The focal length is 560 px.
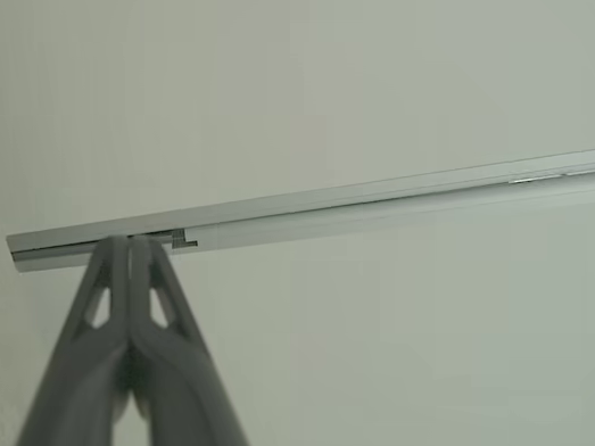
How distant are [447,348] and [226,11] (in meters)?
0.561

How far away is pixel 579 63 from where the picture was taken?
720 mm

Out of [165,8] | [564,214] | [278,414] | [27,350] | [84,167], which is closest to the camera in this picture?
[27,350]

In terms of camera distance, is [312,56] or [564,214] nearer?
[312,56]

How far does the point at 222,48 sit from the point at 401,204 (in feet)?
0.993

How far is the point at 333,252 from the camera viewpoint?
78.0 centimetres

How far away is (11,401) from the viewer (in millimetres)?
335

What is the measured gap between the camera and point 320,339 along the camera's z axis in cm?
83.7

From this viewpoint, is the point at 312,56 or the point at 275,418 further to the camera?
the point at 275,418

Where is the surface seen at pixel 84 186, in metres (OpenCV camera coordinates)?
(-0.267, -0.048, 0.675)

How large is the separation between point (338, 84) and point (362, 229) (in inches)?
7.67

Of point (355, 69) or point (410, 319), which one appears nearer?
point (355, 69)

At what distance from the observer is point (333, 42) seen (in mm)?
659

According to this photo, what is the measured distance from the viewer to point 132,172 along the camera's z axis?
679 mm

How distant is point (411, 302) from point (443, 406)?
0.199 meters

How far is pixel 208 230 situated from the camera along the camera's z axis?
0.736 m

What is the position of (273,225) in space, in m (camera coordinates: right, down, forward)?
(-0.032, 0.003, 0.749)

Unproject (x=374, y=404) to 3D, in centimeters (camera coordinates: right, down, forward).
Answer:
(11.1, 27.4, 90.2)

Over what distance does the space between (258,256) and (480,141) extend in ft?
0.985

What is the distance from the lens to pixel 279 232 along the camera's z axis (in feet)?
2.476

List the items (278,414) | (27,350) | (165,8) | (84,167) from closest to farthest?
(27,350) → (165,8) → (84,167) → (278,414)

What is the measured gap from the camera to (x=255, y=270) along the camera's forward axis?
0.773 meters

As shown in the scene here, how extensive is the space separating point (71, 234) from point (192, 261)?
0.555 ft
